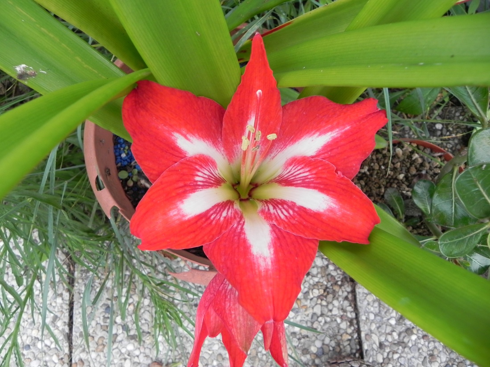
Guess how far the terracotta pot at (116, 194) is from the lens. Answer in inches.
16.5
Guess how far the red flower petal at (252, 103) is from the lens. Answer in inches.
10.5
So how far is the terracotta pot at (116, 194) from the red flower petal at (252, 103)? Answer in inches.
8.0
